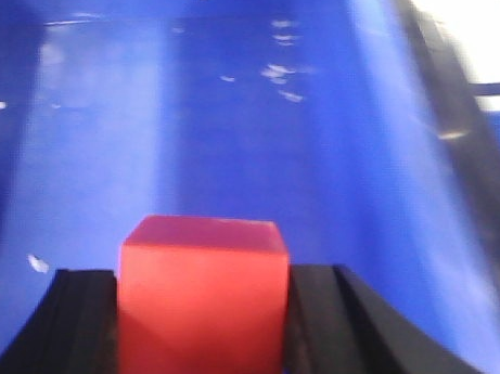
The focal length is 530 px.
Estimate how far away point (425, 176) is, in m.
0.228
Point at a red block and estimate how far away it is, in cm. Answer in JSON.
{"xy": [203, 285], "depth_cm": 10.3}
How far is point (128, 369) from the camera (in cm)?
10.6
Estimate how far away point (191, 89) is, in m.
0.498
